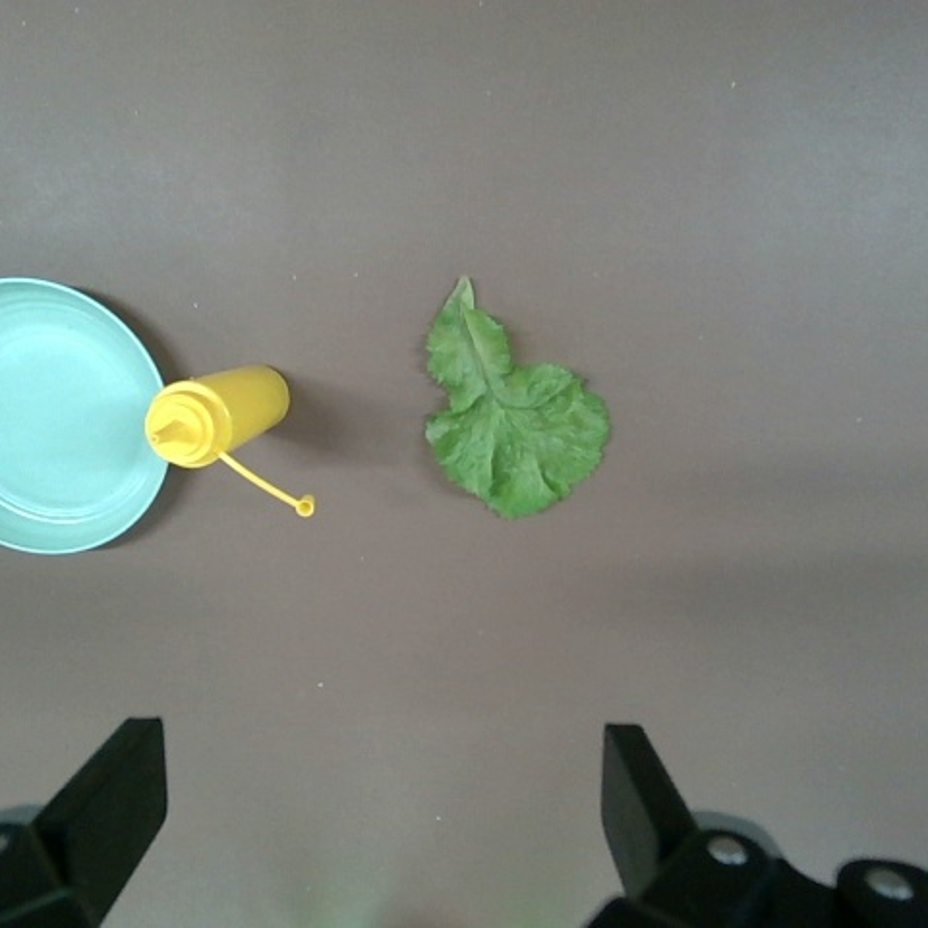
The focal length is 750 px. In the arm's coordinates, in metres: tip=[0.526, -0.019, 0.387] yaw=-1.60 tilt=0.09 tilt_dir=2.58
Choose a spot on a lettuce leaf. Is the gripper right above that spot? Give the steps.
Lettuce leaf: pixel (513, 414)
Going straight down, the gripper lands at: (444, 447)
Error right in the image ≈ 0.048 m
Error up in the image ≈ 0.023 m
Image right, in the arm's axes = (cos(yaw), sin(yaw)) = (cos(-1.60), sin(-1.60)) = (-0.029, -1.000)
Image up, in the arm's axes = (-sin(yaw), cos(yaw)) = (1.000, -0.029)
Move = error right · image right + error up · image up = 0.048 · (-0.029, -1.000) + 0.023 · (1.000, -0.029) = (0.022, -0.049) m
Goal = tip + move = (0.526, -0.019) + (0.022, -0.049) = (0.548, -0.068) m
Length of the move = √(0.022² + (-0.049)²) = 0.054 m
Lined up (within 0.02 m)? 0.054 ≥ 0.02, so no
